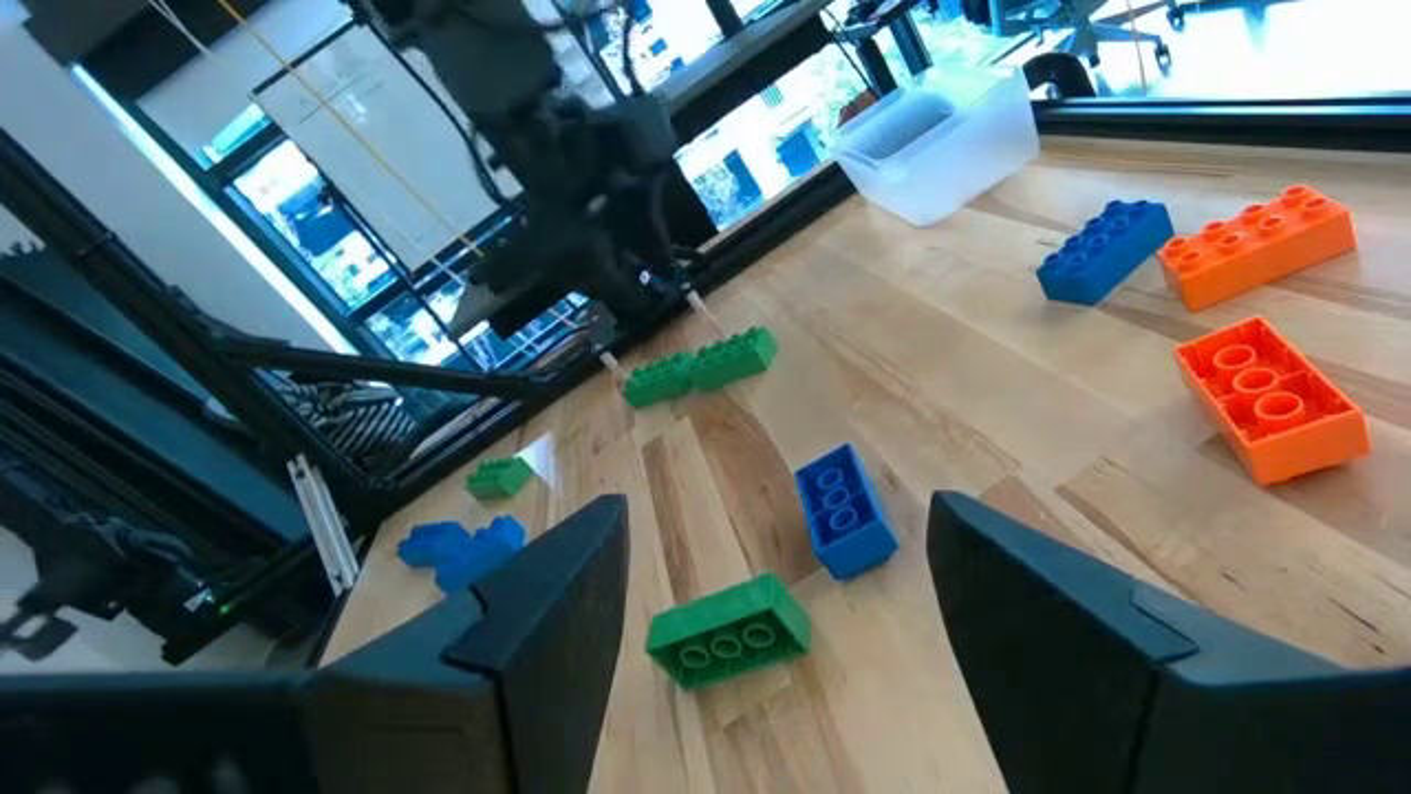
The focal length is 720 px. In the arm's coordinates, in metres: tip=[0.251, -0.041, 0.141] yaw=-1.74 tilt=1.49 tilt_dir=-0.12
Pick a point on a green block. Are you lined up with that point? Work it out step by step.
Green block: at (733, 631)
Where the gripper would land, going straight down: below the image
Offset right in the image ~ -0.086 m
Offset up in the image ~ 0.134 m
Image right, in the arm's axes = (cos(yaw), sin(yaw)) = (cos(-1.74), sin(-1.74)) = (-0.168, -0.986)
Image up, in the arm's axes = (-sin(yaw), cos(yaw)) = (0.986, -0.168)
Move = offset right * image right + offset up * image up = -0.086 * (-0.168, -0.986) + 0.134 * (0.986, -0.168) = (0.147, 0.062) m
Goal = tip + move = (0.251, -0.041) + (0.147, 0.062) = (0.398, 0.021) m
Length of the move = sqrt(0.147**2 + 0.062**2) = 0.160 m
Lined up (within 0.02 m)? 0.160 >= 0.02, so no
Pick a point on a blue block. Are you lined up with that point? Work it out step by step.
Blue block: at (1125, 234)
Where the gripper would land, going straight down: below the image
Offset right in the image ~ 0.161 m
Offset up in the image ~ 0.283 m
Image right, in the arm's axes = (cos(yaw), sin(yaw)) = (cos(-1.74), sin(-1.74)) = (-0.168, -0.986)
Image up, in the arm's axes = (-sin(yaw), cos(yaw)) = (0.986, -0.168)
Move = offset right * image right + offset up * image up = 0.161 * (-0.168, -0.986) + 0.283 * (0.986, -0.168) = (0.252, -0.206) m
Goal = tip + move = (0.251, -0.041) + (0.252, -0.206) = (0.503, -0.247) m
Length of the move = sqrt(0.252**2 + (-0.206)**2) = 0.325 m
Lined up (within 0.02 m)? 0.325 >= 0.02, so no
